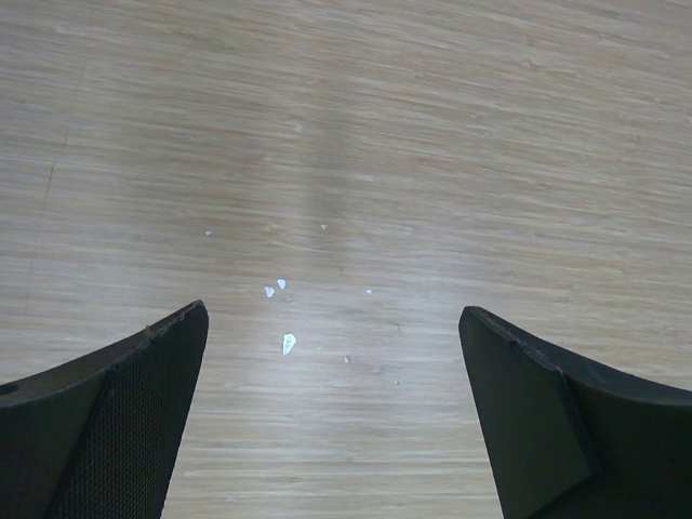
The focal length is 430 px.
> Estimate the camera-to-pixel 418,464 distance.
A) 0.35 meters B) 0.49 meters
A
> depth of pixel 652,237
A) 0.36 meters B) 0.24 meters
A
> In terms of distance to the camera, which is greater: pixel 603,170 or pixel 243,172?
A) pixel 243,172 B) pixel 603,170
B
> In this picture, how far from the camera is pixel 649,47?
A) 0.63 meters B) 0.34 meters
B
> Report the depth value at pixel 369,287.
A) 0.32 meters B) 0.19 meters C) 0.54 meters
A
